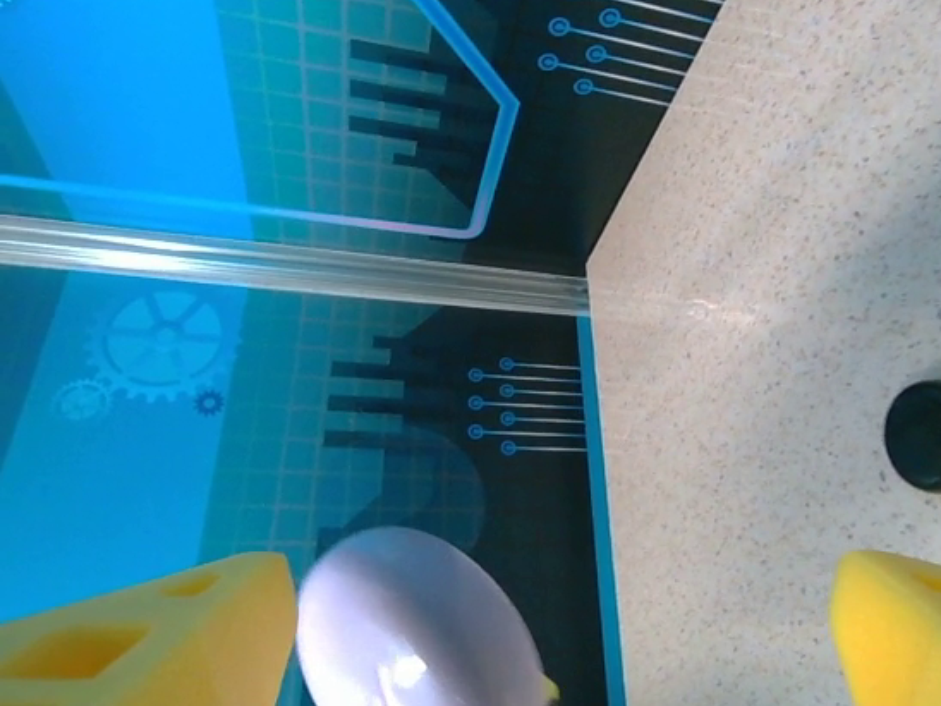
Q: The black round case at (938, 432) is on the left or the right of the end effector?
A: right
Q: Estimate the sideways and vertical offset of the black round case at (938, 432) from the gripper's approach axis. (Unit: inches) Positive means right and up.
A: 6.4, -3.5
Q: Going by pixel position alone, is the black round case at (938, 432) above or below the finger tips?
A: above
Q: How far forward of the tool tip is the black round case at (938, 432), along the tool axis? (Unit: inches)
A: 6.6
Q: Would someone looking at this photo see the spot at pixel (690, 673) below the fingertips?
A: yes
